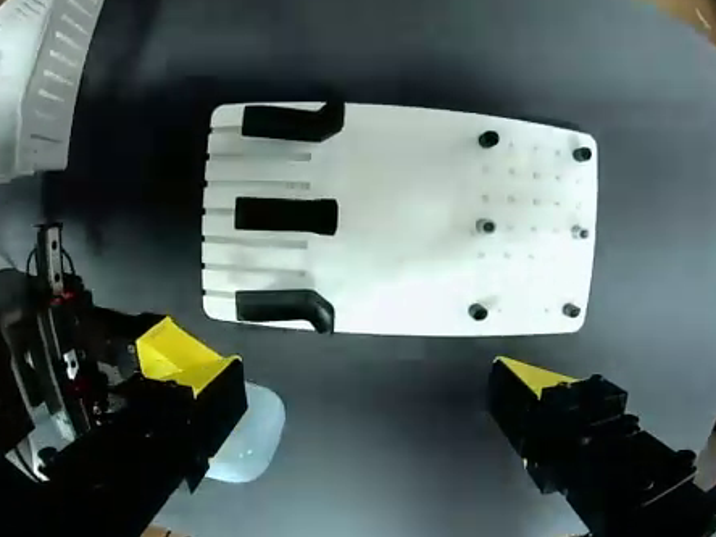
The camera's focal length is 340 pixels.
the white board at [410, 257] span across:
15.9 centimeters
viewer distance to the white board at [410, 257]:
23.0 centimeters
